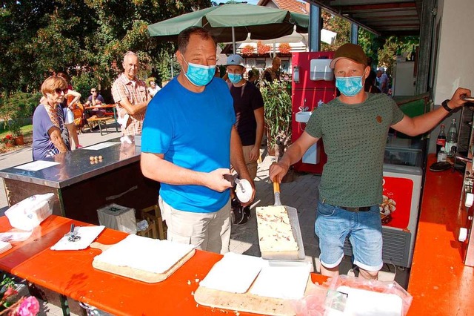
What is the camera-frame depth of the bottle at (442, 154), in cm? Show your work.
Edge pixels: (442, 146), (441, 162)
True size parallel to the image plane ≈ 14.4 cm
Size in the image = √((442 − 441)² + (162 − 146)²) = 16 px
Focal length ≈ 360 px
Depth = focal length × true size ÷ size in the image = 360 × 14.4 ÷ 16 = 324.0 cm
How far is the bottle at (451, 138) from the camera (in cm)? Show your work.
Edge pixels: (453, 117), (450, 155)
True size parallel to the image plane ≈ 34.4 cm
Size in the image = √((453 − 450)² + (155 − 117)²) = 38 px
Depth = focal length × true size ÷ size in the image = 360 × 34.4 ÷ 38 = 325.9 cm
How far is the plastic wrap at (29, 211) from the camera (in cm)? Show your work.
Edge pixels: (8, 220), (54, 195)
True size parallel to the image plane ≈ 33.3 cm
Size in the image = √((54 − 8)² + (220 − 195)²) = 52 px
Depth = focal length × true size ÷ size in the image = 360 × 33.3 ÷ 52 = 230.5 cm
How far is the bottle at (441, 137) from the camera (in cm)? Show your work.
Edge pixels: (442, 123), (437, 153)
True size parallel to the image plane ≈ 29.3 cm
Size in the image = √((442 − 437)² + (153 − 123)²) = 30 px
Depth = focal length × true size ÷ size in the image = 360 × 29.3 ÷ 30 = 351.6 cm
